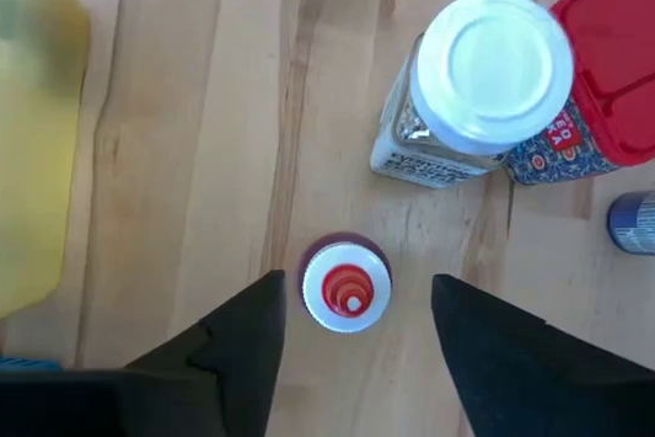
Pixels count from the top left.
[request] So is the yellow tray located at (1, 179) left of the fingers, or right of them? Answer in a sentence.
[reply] Relative to my fingers, the yellow tray located at (1, 179) is on my left.
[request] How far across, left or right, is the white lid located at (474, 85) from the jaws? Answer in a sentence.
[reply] The lateral move that lines the hand up with the white lid located at (474, 85) is 3.2 cm to the right.
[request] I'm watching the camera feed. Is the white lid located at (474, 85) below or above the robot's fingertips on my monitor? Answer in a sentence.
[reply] The white lid located at (474, 85) appears above the robot's fingertips in the camera image.
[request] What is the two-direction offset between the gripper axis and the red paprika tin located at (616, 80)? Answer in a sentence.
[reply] Aligning the claw with the red paprika tin located at (616, 80) in the gripper's frame takes 9.2 cm to the right and 5.4 cm up.
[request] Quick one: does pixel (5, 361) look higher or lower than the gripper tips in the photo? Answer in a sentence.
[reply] In the photo, pixel (5, 361) appears lower than the gripper tips.
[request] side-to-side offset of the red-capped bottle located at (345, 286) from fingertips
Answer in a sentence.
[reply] The side-to-side move that centers the gripper on the red-capped bottle located at (345, 286) is 0.4 cm to the left.
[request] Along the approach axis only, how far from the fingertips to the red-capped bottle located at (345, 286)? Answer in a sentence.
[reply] Only counting the approach direction, the red-capped bottle located at (345, 286) is forward of the fingertip plane by 0.6 cm.
